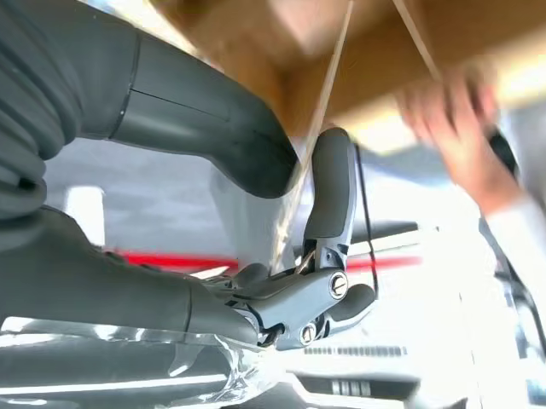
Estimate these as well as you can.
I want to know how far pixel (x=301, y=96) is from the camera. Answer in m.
Pixel (x=301, y=96) sits about 0.262 metres away.
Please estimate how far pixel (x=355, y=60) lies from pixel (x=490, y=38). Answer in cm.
7.8 centimetres
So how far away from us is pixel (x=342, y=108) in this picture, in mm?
It's 238 millimetres away.
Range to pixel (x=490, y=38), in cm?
I'd estimate 18.3 centimetres.
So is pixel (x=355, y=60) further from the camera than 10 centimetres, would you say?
Yes
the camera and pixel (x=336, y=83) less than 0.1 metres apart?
No
